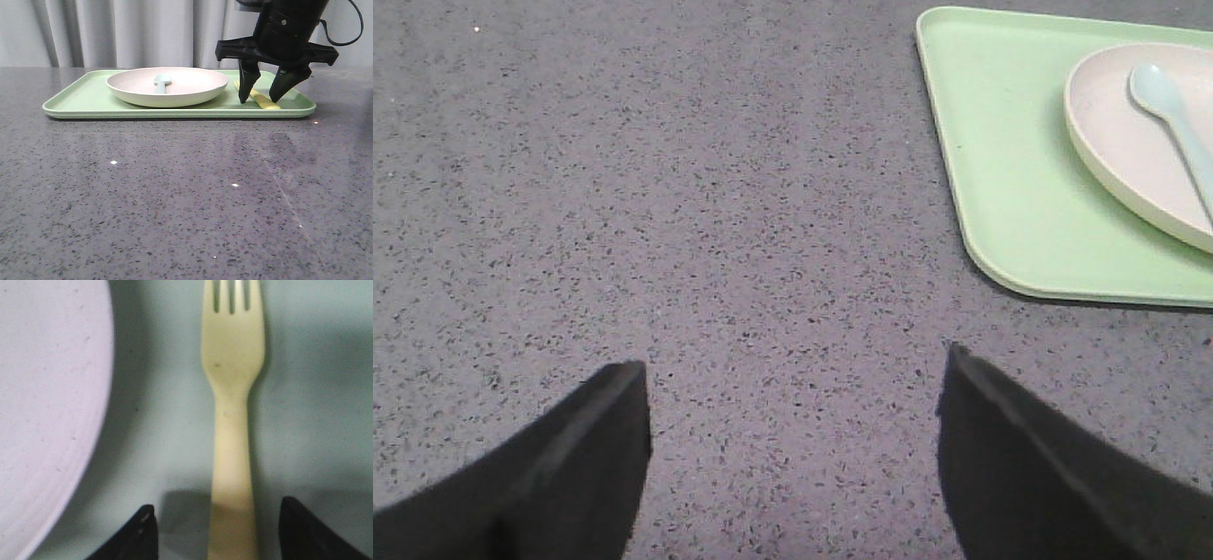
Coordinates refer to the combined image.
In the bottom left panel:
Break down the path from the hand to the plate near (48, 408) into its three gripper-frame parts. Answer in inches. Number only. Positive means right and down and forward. (-2.8, -1.3, 1.3)
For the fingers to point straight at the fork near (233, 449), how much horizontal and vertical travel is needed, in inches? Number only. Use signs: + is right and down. (0.2, -0.8)
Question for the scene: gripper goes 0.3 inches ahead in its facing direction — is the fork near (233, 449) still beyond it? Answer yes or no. yes
